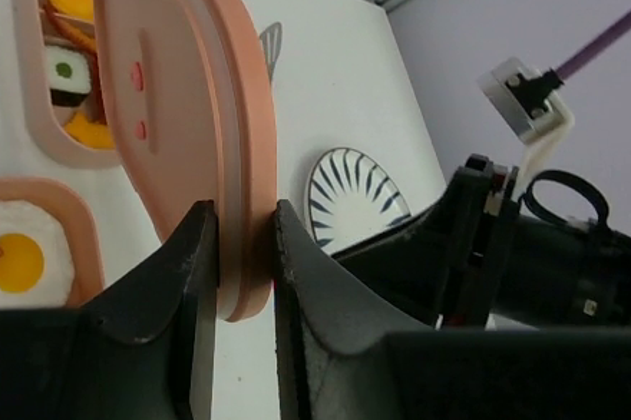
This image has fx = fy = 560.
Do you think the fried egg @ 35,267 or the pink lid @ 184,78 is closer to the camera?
The pink lid.
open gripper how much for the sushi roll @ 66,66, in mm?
Approx. 34 mm.
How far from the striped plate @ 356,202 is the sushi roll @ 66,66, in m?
Approx. 0.381 m.
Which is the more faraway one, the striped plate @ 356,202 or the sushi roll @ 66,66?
The striped plate.
